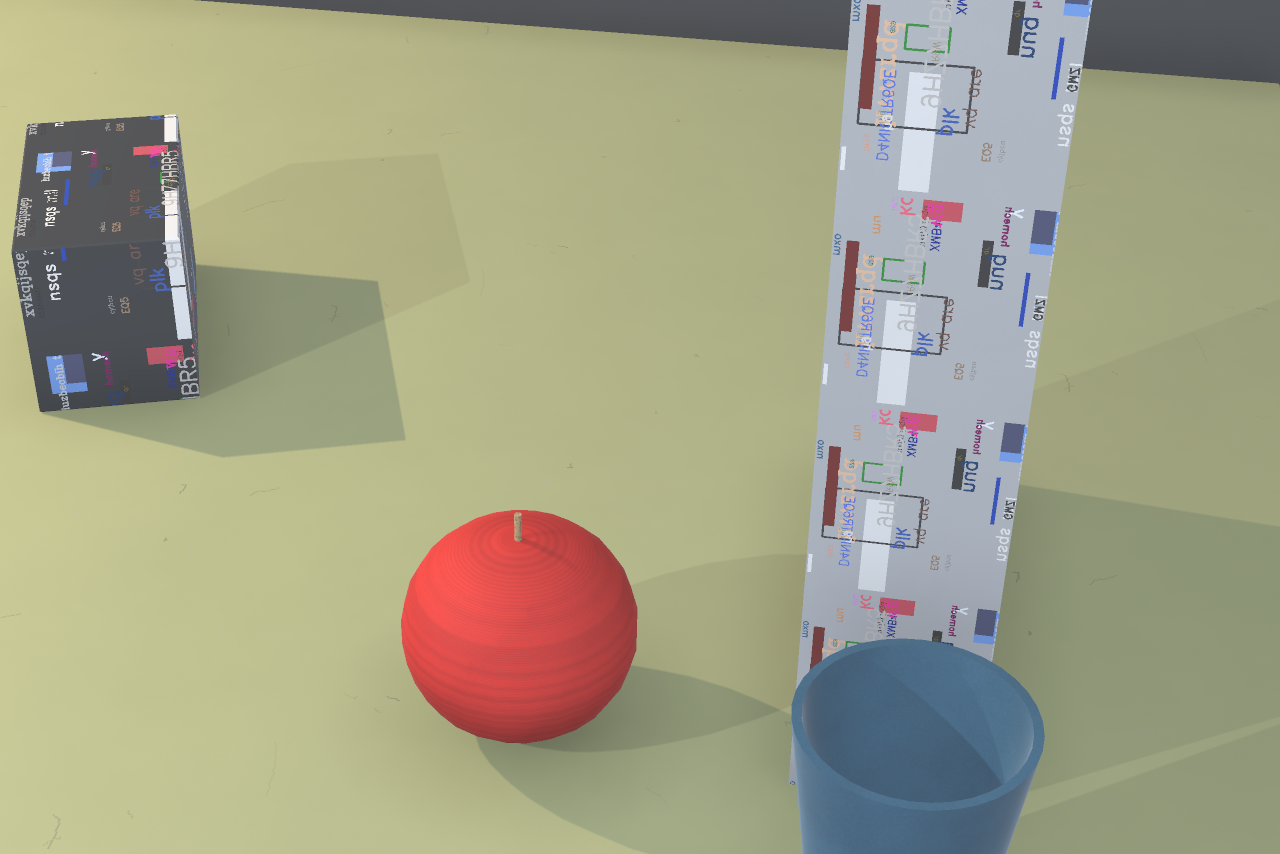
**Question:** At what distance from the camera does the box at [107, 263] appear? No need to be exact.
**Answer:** 826 millimetres

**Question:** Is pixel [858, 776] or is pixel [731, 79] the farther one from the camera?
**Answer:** Pixel [731, 79]

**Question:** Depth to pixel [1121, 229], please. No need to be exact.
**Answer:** 1012 millimetres

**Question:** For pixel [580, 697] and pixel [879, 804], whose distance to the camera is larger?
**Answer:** Pixel [580, 697]

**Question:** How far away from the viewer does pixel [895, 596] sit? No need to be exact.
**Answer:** 629 millimetres

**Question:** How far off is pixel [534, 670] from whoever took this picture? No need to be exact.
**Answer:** 652 millimetres

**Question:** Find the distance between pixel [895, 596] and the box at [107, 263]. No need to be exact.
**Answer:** 376 millimetres

